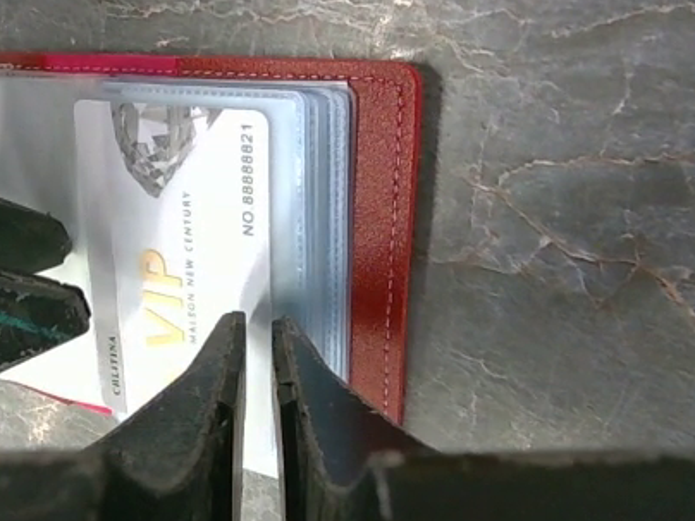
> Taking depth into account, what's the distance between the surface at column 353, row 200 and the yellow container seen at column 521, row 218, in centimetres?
Not in frame.
> How far from the camera would you say the white VIP credit card is, in centimetres?
Around 15.4 cm.
> how far is the surface at column 191, row 406 from the surface at column 221, row 291 in real life
Measure in centimetres.
Around 6.6 cm.
